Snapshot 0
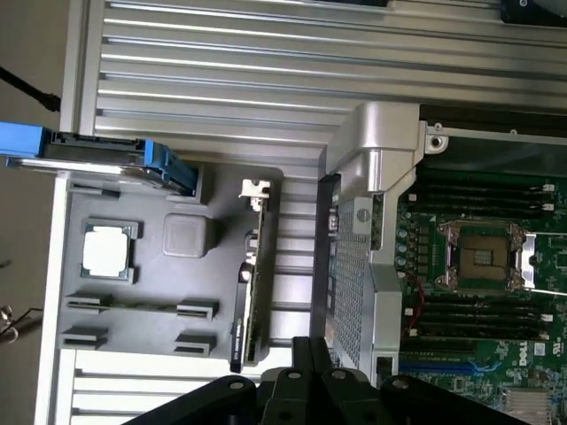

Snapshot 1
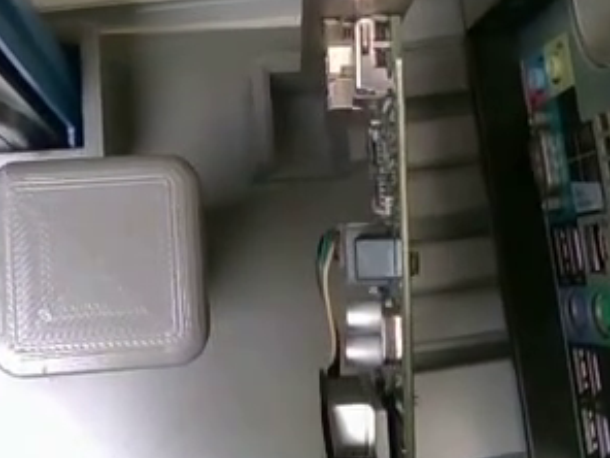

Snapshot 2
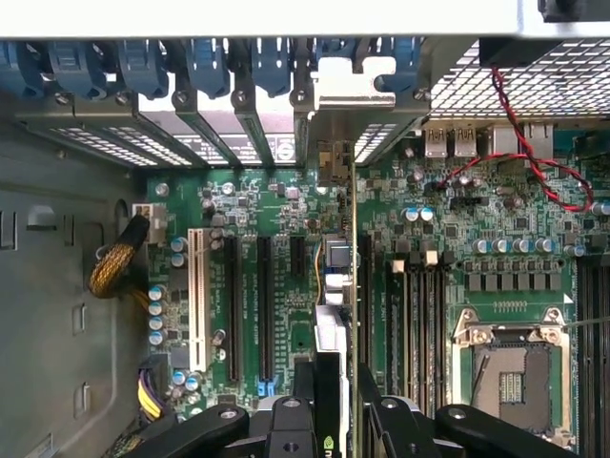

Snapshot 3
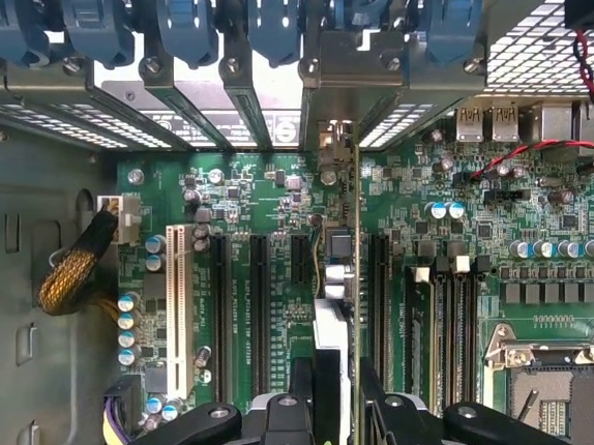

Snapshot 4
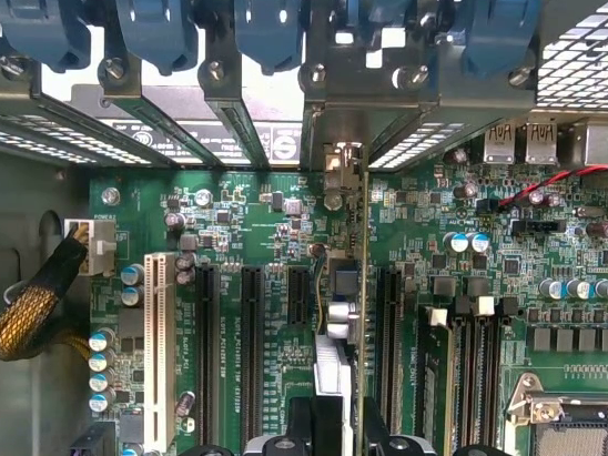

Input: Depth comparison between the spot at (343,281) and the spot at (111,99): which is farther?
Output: the spot at (343,281)
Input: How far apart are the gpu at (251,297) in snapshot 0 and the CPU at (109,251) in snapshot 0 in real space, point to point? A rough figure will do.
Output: 16 cm
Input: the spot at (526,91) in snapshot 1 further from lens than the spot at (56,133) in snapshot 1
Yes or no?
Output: yes
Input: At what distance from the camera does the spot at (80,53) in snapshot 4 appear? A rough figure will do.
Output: 8 cm
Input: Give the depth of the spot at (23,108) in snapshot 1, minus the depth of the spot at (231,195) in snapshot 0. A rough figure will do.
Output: -19 cm
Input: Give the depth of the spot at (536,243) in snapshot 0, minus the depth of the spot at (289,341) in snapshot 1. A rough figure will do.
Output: 11 cm
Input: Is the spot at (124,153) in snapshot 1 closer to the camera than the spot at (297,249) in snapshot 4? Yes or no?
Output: no
